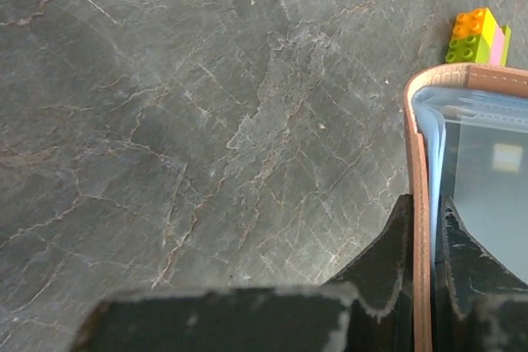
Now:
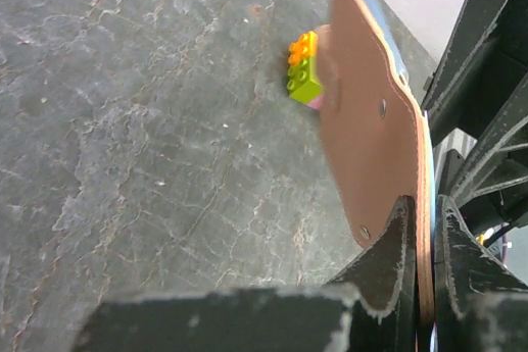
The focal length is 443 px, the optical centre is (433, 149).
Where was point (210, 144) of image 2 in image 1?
[370, 97]
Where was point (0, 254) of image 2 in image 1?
[180, 159]
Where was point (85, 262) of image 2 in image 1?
[243, 191]
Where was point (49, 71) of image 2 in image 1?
out of view
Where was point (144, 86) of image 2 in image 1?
[334, 15]
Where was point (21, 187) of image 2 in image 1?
[213, 91]
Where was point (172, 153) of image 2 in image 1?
[338, 96]
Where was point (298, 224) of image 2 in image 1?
hidden
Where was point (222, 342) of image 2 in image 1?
on the gripper
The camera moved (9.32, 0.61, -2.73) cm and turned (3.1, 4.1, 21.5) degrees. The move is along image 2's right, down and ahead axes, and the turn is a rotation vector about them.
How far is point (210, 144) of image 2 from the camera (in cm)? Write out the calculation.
Match in image 1: (370, 97)
Lens distortion: small
Corrected for the turn = (370, 97) rotated by (-3.1, -4.1, -21.5) degrees = (328, 153)
Disparity in x = 328 - 210 = 118 px
Pixels from centre = 328 - 433 = -105 px
Depth = (focal length * move right - pixels from centre * move ahead) / disparity = (443 * 9.32 - (-105) * (-2.73)) / 118 = (4128.76 - 286.65) / 118 = 3842.11 / 118 = 32.6 cm
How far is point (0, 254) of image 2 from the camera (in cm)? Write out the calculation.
Match in image 1: (180, 159)
Lens distortion: small
Corrected for the turn = (180, 159) rotated by (-3.1, -4.1, -21.5) degrees = (162, 287)
Disparity in x = 162 - 0 = 162 px
Pixels from centre = 162 - 433 = -271 px
Depth = (focal length * move right - pixels from centre * move ahead) / disparity = (443 * 9.32 - (-271) * (-2.73)) / 162 = (4128.76 - 739.83) / 162 = 3388.93 / 162 = 20.9 cm
